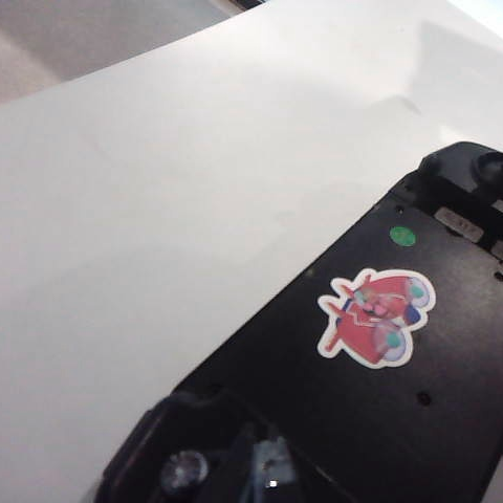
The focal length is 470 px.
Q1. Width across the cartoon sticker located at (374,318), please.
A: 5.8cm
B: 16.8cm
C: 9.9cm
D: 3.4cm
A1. D

